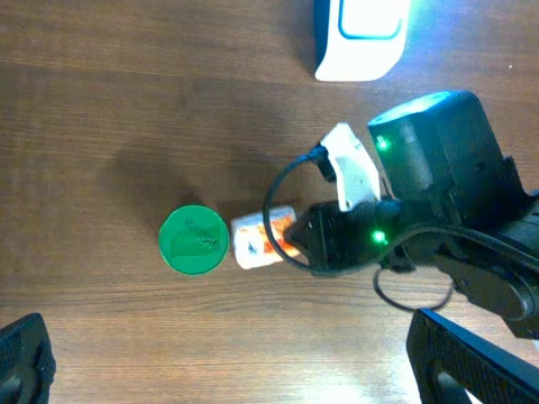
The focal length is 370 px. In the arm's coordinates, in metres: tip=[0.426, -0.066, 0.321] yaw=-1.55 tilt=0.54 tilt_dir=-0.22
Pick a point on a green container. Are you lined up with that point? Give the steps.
Green container: pixel (193, 237)
Where the gripper would land: (193, 256)
Gap right in the picture ≈ 0.000 m
Gap up in the picture ≈ 0.017 m
Picture right, in the arm's axes = (cos(yaw), sin(yaw)) = (cos(-1.55), sin(-1.55)) = (0.021, -1.000)
Picture up, in the arm's axes = (-sin(yaw), cos(yaw)) = (1.000, 0.021)
Move = gap right × picture right + gap up × picture up = 0.000 × (0.021, -1.000) + 0.017 × (1.000, 0.021) = (0.017, 0.000) m
Target = tip + move = (0.426, -0.066) + (0.017, 0.000) = (0.443, -0.066) m
Length of the move = √(0.017² + 0.000²) = 0.017 m
Lined up (within 0.02 m)? 0.017 < 0.02, so yes
